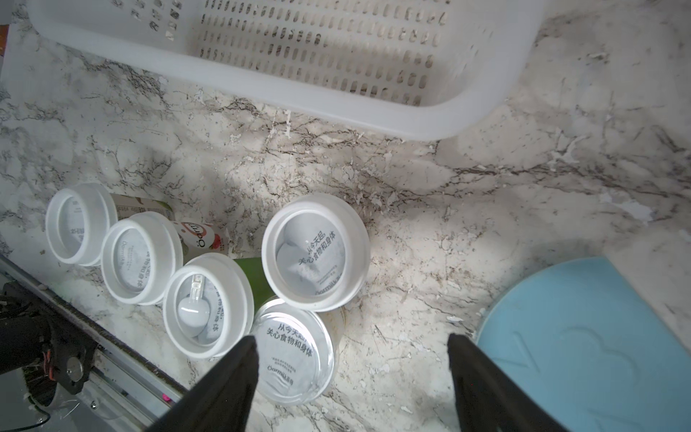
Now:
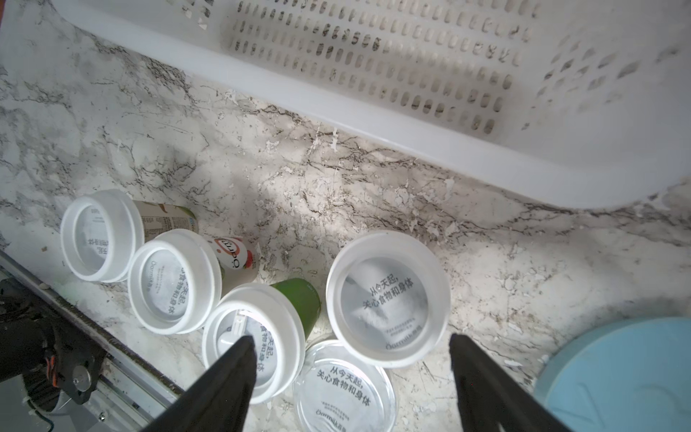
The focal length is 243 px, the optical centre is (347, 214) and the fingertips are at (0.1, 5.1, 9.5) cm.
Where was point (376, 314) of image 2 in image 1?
[310, 268]
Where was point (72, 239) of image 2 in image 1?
[56, 229]
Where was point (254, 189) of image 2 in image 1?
[221, 179]
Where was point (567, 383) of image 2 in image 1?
[503, 333]
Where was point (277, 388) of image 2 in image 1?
[227, 343]
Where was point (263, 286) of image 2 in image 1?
[218, 255]
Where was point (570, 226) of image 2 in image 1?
[495, 185]
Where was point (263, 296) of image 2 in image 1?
[214, 262]
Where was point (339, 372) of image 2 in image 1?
[286, 328]
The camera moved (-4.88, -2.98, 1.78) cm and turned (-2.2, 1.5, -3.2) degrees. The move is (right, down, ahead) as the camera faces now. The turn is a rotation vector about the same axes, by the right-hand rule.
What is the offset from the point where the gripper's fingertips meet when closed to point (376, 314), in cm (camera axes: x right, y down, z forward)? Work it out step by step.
Same point in image 1: (310, 268)
Lens distortion: small
With the camera's turn undone = (310, 268) rotated by (2.2, -1.5, 3.2) degrees = (301, 256)
Disparity in x = 301 - 376 = -75 px
Pixels from centre = 301 - 347 = -46 px
Depth = (focal length * move right - pixels from centre * move ahead) / disparity = (243 * (-4.88) - (-46) * 1.78) / (-75) = (-1185.84 - (-81.88)) / (-75) = -1103.96 / (-75) = 14.7 cm
Right of the camera: about 1.8 cm
Down from the camera: about 5.7 cm
From the fingertips = (right, down, depth) - fingertips = (1.8, 5.7, 14.7) - (0.1, 5.1, 9.5) = (1.7, 0.6, 5.2) cm
Between the fingers? no
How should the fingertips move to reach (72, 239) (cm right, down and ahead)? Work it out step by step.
Same point in image 1: (56, 229)
Lens distortion: small
With the camera's turn undone = (56, 229) rotated by (2.2, -1.5, 3.2) degrees = (40, 203)
Disparity in y = 203 - 239 = -36 px
Pixels from centre = 203 - 214 = -11 px
Depth = (focal length * move down - pixels from centre * move ahead) / disparity = (243 * (-2.98) - (-11) * 1.78) / (-36) = (-724.14 - (-19.58)) / (-36) = -704.56 / (-36) = 19.6 cm
Right of the camera = (x - centre x) * depth / focal length = (72 - 347) * 19.6 / 243 = -22.2 cm
Down from the camera = (y - centre y) * depth / focal length = (239 - 214) * 19.6 / 243 = 2.0 cm
From the fingertips = (right, down, depth) - fingertips = (-22.2, 2.0, 19.6) - (0.1, 5.1, 9.5) = (-22.3, -3.1, 10.1) cm
Between the fingers? no
